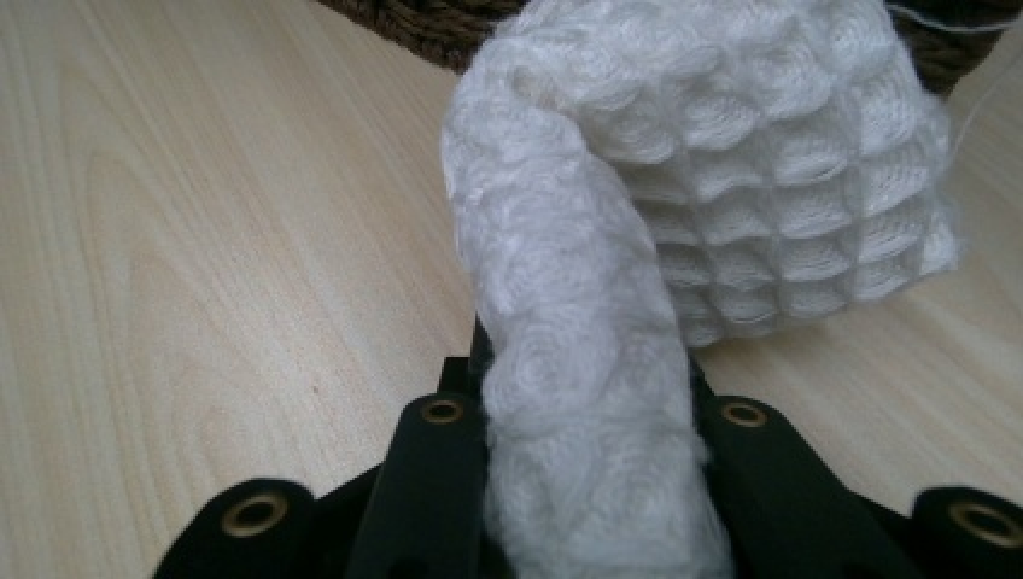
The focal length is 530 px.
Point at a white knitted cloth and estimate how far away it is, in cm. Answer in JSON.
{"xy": [734, 119], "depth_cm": 6.9}
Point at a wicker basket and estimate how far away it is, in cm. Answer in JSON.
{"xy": [442, 30], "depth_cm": 15.3}
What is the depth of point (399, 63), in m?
0.164
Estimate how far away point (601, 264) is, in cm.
7.0
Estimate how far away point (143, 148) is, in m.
0.156
